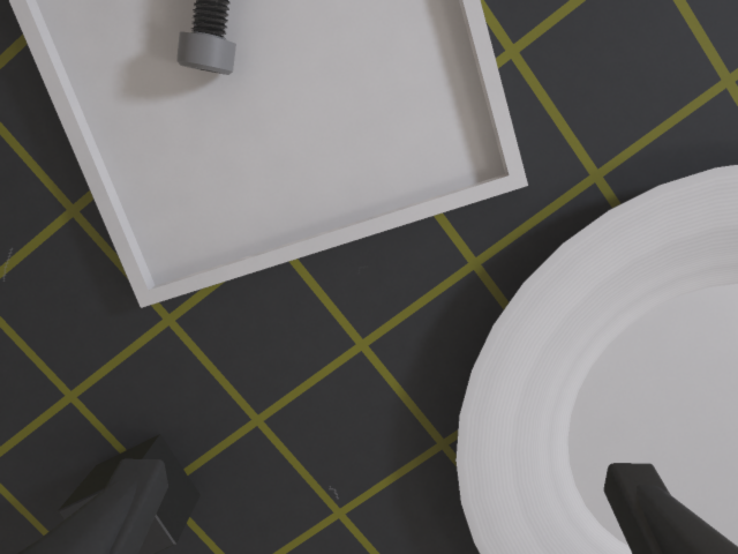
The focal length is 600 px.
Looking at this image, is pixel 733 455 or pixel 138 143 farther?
pixel 733 455

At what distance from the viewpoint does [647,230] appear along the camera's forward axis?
0.701ft

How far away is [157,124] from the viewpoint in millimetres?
219

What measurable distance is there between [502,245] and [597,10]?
0.088 m

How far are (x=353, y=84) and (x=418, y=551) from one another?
0.643 ft

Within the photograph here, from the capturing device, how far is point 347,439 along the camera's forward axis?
0.251m

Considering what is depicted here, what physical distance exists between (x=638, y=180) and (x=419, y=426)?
128mm

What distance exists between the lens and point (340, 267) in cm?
23.4

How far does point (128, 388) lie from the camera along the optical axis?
0.813 ft

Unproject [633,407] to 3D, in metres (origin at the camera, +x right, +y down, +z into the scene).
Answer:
(0.106, 0.052, 0.241)

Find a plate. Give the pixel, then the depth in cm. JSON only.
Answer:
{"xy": [611, 376], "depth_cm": 23.8}

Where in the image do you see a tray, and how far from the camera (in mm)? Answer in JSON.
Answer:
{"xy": [272, 129], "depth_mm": 219}

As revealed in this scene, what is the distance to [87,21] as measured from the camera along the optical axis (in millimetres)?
211

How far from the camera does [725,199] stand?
21.0 centimetres

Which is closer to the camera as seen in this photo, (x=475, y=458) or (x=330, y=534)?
(x=475, y=458)

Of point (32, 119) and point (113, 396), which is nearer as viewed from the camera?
point (32, 119)

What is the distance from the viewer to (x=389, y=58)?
0.696ft

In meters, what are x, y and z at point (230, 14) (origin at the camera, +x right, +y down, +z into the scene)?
(-0.048, -0.091, 0.210)

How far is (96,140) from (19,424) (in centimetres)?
12.5
